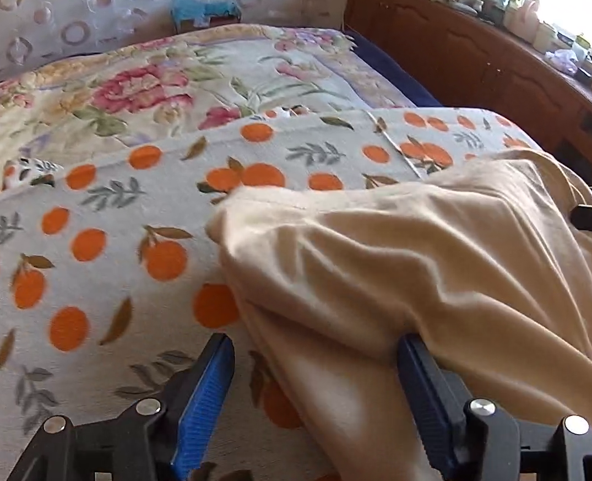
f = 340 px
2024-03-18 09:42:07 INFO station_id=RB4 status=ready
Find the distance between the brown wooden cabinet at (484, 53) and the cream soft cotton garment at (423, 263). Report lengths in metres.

1.46

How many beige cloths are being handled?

Just one

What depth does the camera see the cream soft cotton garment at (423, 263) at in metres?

0.11

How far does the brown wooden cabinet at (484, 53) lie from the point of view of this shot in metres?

1.10

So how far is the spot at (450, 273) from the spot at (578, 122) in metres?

1.26

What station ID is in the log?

The station ID in the log is RB4.

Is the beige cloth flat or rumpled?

The beige cloth is rumpled, with loose folds.

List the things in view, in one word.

Fabrics

